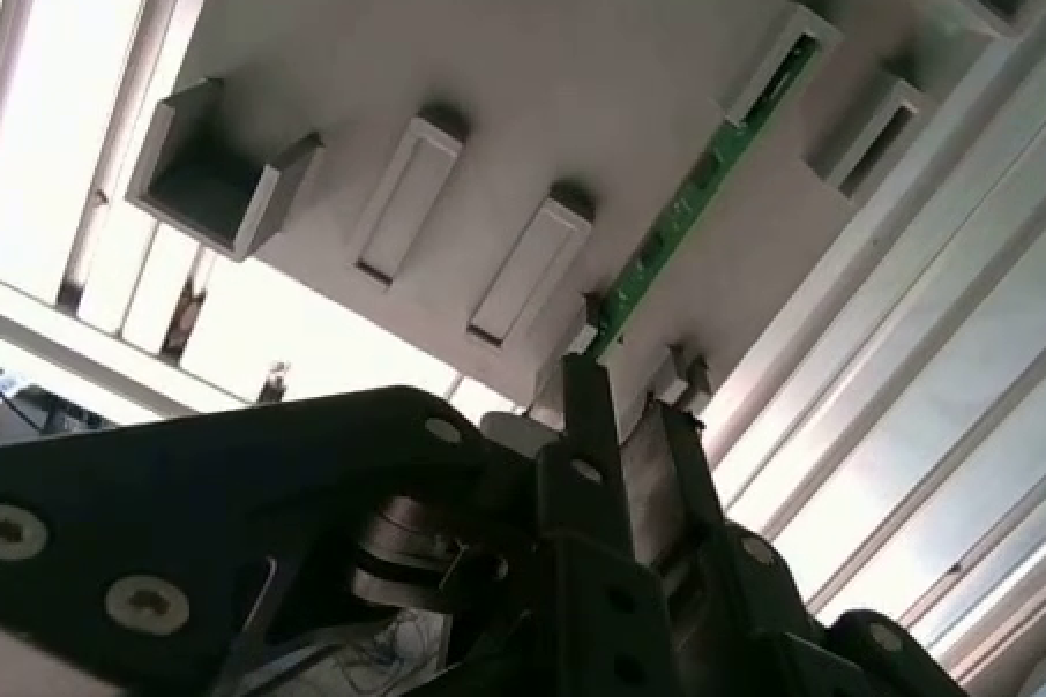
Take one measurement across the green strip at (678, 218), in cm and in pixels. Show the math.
Real size ~ 10.8 cm
Edges: (596, 335), (807, 35)
Size in the image = sqrt((807 - 596)**2 + (335 - 35)**2) = 367 px
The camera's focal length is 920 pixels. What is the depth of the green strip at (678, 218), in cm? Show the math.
Distance from the camera = focal length * real size / size in the image = 920 * 10.8 / 367 = 27.1 cm
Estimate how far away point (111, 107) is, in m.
0.30
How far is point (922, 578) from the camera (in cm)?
38.4
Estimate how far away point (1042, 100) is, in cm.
28.4
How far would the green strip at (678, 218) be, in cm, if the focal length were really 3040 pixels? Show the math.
Distance from the camera = focal length * real size / size in the image = 3040 * 10.8 / 367 = 89.5 cm
